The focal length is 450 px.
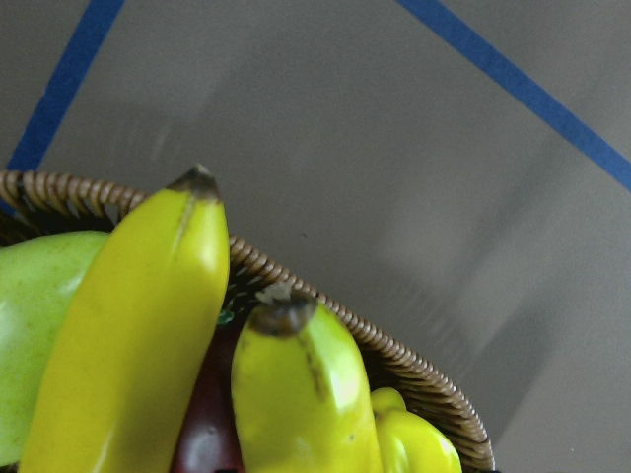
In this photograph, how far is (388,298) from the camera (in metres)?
0.22

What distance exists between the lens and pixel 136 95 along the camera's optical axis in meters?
0.18

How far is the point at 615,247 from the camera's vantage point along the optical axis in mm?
235

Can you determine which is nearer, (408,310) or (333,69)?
(333,69)

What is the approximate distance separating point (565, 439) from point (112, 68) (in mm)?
309

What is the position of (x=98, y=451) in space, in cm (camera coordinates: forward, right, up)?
(11.5, -5.5, -5.5)

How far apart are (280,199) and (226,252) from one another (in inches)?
2.96

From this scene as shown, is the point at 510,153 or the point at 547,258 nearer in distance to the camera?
the point at 510,153

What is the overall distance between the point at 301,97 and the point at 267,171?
0.03 m

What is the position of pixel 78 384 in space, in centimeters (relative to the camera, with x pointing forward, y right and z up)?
(11.5, -6.0, -3.8)

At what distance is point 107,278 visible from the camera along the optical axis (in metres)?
0.12

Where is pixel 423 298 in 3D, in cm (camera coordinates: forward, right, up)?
(22.6, 5.3, -3.1)

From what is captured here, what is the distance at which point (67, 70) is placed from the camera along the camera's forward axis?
6.75 inches

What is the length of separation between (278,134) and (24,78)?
98 mm

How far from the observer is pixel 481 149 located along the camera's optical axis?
207 mm

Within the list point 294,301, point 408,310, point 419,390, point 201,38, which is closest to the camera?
point 294,301

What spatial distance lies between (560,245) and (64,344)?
8.68 inches

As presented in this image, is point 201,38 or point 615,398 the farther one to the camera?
point 615,398

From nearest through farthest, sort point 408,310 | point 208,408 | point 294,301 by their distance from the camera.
1. point 294,301
2. point 208,408
3. point 408,310

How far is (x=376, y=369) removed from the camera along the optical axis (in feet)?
0.65

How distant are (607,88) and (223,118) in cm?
17.4

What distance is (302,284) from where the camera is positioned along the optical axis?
0.548ft

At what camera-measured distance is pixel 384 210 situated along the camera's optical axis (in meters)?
0.21
